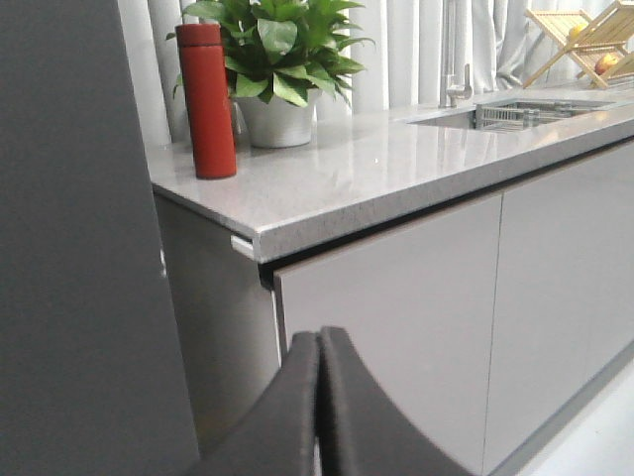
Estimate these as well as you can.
How far into the scene is the red bottle at column 205, row 100, counting from the camera (centimeters)? Not visible? Then just say "none".
=> 76.5
is the surface at column 138, row 233 further away than 40 cm from cam
=> Yes.
What's the distance between the surface at column 489, row 273 and the surface at column 618, row 190 (centimeters)?
=> 56.2
